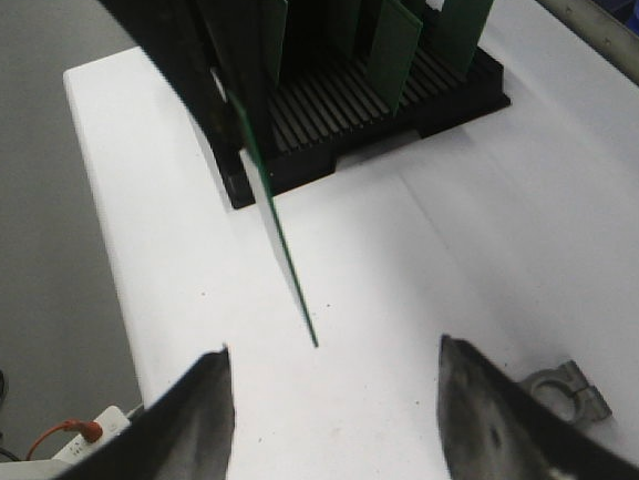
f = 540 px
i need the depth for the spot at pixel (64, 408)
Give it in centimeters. Estimated at 118.0 cm.
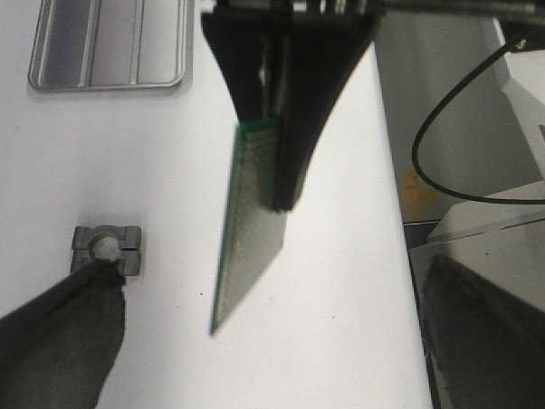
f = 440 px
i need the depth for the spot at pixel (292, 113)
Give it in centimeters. Estimated at 13.7 cm.
